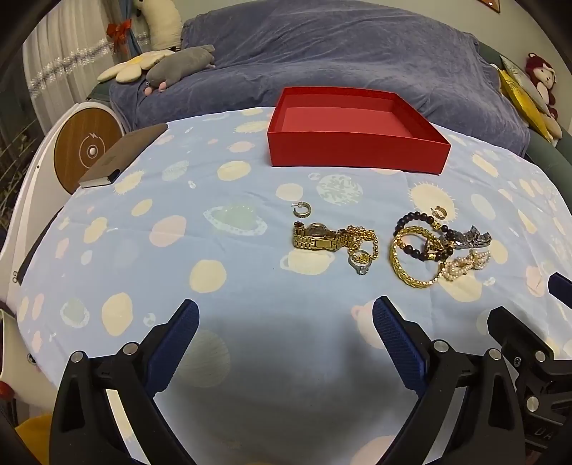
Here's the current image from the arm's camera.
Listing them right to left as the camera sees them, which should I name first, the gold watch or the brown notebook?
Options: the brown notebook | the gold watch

the gold watch

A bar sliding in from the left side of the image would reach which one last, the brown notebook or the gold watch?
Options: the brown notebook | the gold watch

the gold watch

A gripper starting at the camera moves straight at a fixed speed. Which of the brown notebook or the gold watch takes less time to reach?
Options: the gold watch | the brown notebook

the gold watch

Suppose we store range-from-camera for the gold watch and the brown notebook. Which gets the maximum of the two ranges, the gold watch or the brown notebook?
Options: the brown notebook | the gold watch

the brown notebook

